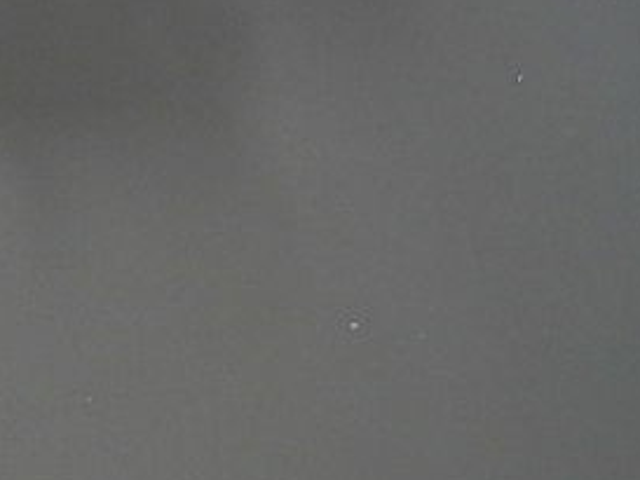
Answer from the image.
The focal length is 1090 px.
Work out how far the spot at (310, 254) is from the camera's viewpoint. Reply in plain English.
Looking through the camera, the spot at (310, 254) is about 38.2 cm away.
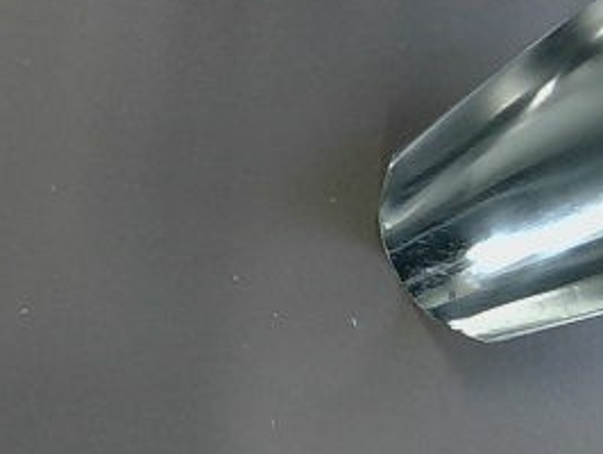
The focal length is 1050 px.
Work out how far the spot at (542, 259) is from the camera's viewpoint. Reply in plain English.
Looking through the camera, the spot at (542, 259) is about 35.1 cm away.
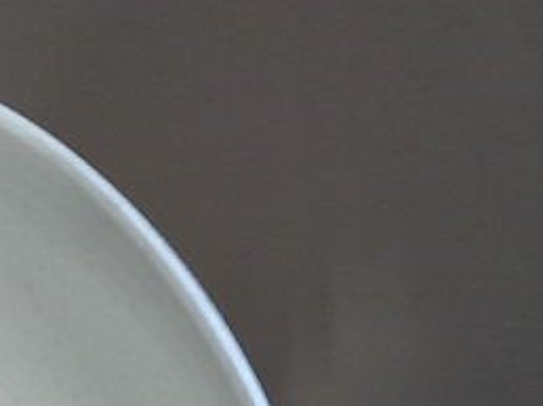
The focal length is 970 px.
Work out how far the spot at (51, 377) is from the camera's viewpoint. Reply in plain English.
Looking through the camera, the spot at (51, 377) is about 17.7 cm away.
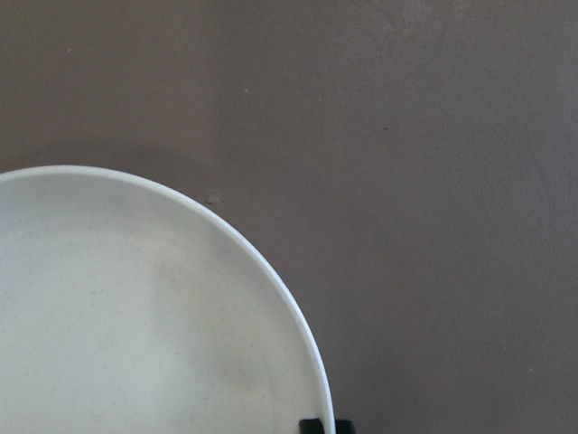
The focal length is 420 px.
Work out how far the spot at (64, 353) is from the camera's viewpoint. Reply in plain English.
Looking through the camera, the spot at (64, 353) is about 17.5 cm away.
